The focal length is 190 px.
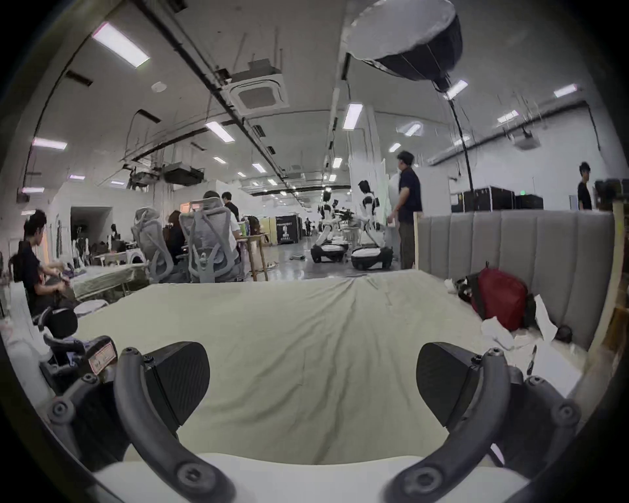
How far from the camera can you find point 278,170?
7242mm

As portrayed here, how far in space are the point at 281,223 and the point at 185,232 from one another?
5.899 m

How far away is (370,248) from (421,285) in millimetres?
2369

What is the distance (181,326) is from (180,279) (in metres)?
1.366

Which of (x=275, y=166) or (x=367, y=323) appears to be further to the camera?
(x=275, y=166)

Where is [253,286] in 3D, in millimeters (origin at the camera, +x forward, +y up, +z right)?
(1027, -199, -353)

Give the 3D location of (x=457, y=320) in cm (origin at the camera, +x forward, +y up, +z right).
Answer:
(46.1, -22.1, 46.1)

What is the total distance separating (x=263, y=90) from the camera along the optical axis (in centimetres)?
231.3

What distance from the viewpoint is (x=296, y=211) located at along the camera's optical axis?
7.328 metres

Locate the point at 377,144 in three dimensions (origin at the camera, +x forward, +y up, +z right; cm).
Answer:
(537.1, 359.6, 212.1)

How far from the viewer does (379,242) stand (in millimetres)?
3058

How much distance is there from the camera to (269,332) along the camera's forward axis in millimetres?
535

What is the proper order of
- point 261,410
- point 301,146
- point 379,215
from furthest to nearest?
point 301,146 > point 379,215 > point 261,410

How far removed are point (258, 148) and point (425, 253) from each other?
6238 mm

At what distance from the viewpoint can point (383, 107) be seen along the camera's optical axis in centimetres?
481.4

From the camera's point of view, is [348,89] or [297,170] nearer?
[348,89]

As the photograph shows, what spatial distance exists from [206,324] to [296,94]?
594.7cm

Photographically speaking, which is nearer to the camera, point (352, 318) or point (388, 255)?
point (352, 318)

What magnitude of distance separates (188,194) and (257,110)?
15.933ft

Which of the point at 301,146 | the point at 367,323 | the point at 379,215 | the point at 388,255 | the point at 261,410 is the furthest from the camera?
the point at 301,146

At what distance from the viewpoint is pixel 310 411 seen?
252 mm

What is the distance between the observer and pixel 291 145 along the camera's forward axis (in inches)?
261.12

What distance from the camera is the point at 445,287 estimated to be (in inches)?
28.98
